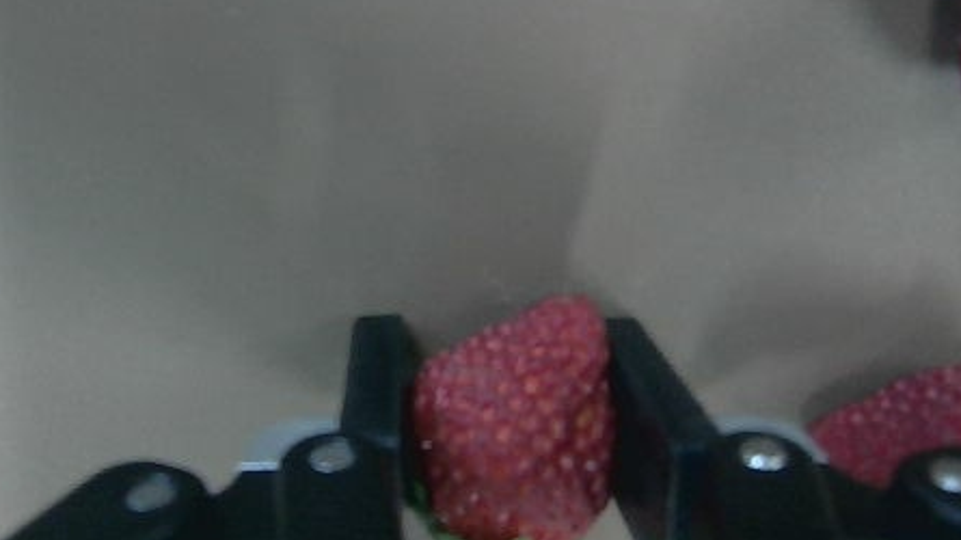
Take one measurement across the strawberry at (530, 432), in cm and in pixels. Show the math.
Actual span ≈ 2.6 cm
Edges: (418, 442), (612, 425)
Apparent span = √((612 − 418)² + (442 − 425)²) = 195 px
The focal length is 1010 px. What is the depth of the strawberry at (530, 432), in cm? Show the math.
Distance from the camera = focal length × actual span ÷ apparent span = 1010 × 2.6 ÷ 195 = 13.5 cm
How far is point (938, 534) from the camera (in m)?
0.098
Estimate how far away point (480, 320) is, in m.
0.150
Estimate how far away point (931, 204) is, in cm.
13.5
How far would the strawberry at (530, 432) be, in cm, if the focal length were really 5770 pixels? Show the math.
Distance from the camera = focal length × actual span ÷ apparent span = 5770 × 2.6 ÷ 195 = 76.9 cm
